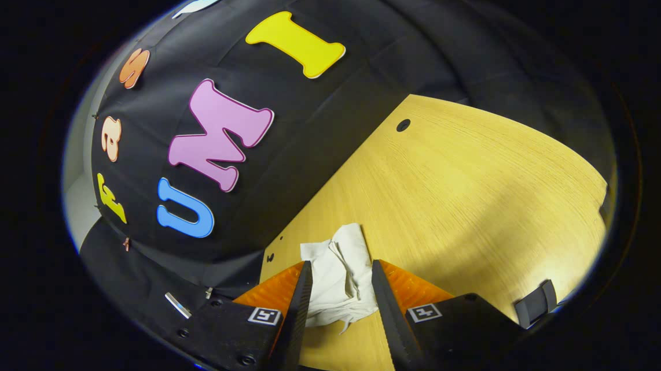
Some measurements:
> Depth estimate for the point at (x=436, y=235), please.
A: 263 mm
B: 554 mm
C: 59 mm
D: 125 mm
A
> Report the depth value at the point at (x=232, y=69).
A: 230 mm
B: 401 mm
B
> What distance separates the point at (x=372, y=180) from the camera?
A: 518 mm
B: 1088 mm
A
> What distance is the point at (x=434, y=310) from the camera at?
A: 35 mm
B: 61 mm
B
